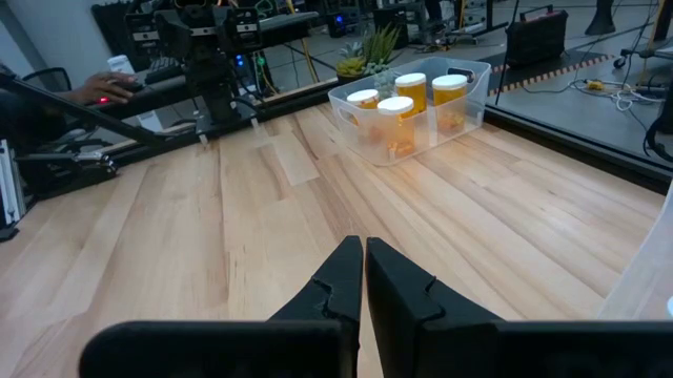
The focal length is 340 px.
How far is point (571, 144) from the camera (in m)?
0.375
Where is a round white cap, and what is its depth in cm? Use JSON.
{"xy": [449, 82], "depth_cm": 45.8}
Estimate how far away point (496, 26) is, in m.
4.448
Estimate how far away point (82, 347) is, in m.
0.291
